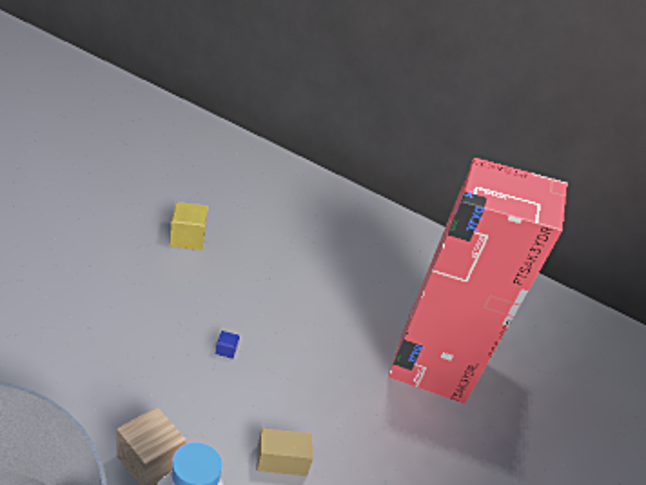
Depth estimate for the box near <478, 277>, please. I need it in centimeters. Roughly is fine. Tell me briefly.
62 centimetres.

Tell me how far into the scene the block near <147, 447> sits, measured from the camera. I need it in centimeters. Roughly is fine. Tell me briefly.
It's about 55 centimetres away.

Which of these two is further from the camera: the spot at pixel <122, 456>, the spot at pixel <113, 98>? Tell me briefly.
The spot at pixel <113, 98> is more distant.

40 centimetres — is the spot at pixel <109, 453> closer than that to the camera? Write 1 for yes and 0 for no.
0

Any idea how far the box near <478, 277> is from the block near <147, 447>? I need it in centimeters. Roughly is fine. Tell me briefly.
About 30 centimetres, straight-line.

